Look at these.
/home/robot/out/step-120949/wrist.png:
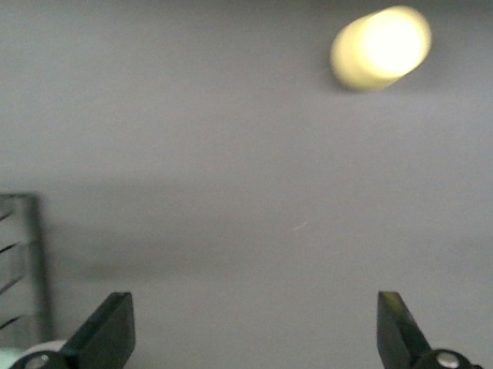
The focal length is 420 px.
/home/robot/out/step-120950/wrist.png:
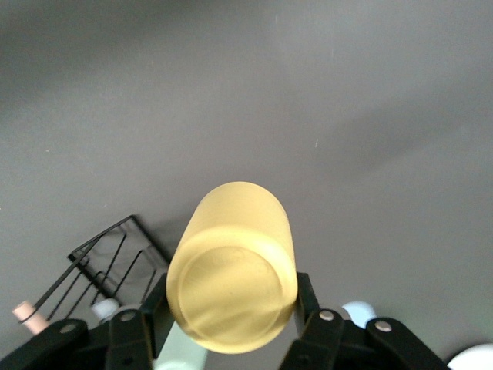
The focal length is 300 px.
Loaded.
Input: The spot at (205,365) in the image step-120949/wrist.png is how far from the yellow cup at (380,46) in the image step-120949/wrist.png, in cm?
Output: The distance is about 41 centimeters.
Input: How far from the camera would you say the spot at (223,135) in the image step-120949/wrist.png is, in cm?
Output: 45 centimeters, roughly.
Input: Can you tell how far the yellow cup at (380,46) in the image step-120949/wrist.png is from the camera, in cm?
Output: Around 34 centimeters.
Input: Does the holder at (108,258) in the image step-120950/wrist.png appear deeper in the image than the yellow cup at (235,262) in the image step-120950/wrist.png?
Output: Yes.
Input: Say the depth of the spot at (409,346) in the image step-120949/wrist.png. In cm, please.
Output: Close to 11 centimeters.
